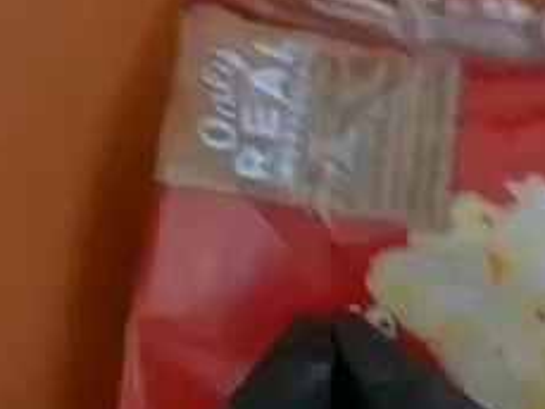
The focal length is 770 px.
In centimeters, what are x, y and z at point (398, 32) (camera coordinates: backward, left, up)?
(-13.0, -2.1, 2.9)

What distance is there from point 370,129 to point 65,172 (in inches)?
2.02

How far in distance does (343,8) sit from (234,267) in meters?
0.047

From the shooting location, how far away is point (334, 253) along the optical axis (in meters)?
0.122

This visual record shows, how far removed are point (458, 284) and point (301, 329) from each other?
0.107ft

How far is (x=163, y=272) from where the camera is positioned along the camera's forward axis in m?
0.122

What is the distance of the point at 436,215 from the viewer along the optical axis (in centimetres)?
12.3

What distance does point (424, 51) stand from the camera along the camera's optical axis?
0.425ft

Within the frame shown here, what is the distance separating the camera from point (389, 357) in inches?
3.53

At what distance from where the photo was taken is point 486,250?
12.1cm

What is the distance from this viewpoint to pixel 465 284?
0.120 meters

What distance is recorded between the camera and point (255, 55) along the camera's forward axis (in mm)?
129

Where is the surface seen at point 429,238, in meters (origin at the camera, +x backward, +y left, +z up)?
(-0.122, -0.025, -0.005)

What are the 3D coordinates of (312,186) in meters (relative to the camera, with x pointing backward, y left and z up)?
(-0.124, -0.006, 0.003)

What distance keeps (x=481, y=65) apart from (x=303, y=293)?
48 mm

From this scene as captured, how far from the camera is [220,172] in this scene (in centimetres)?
12.5

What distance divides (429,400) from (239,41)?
7.3 cm

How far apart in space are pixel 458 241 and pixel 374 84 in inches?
1.15
